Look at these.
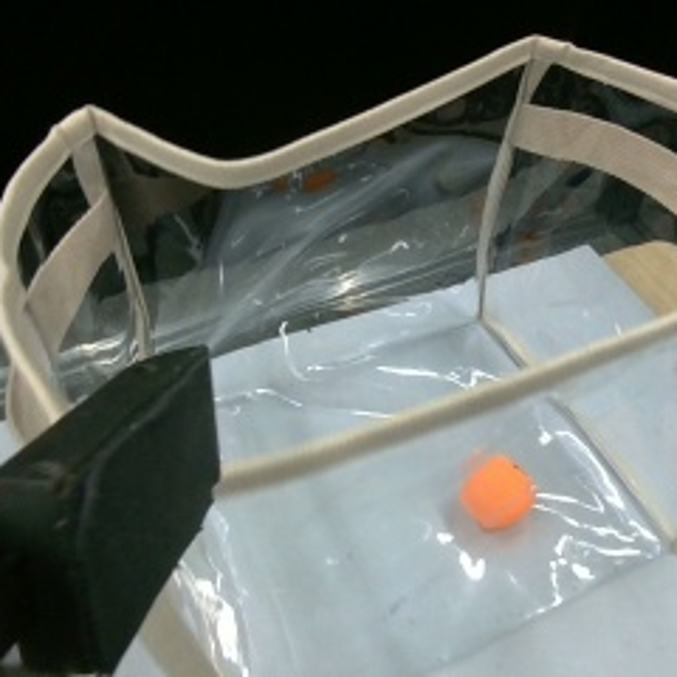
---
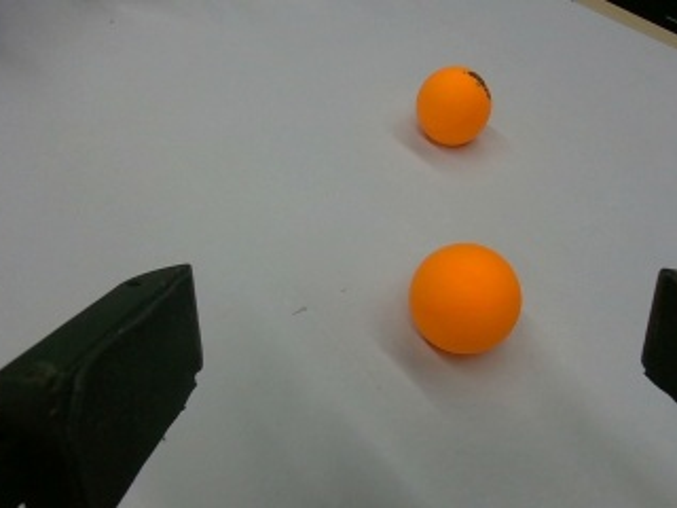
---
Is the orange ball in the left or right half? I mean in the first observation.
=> right
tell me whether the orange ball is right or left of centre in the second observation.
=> right
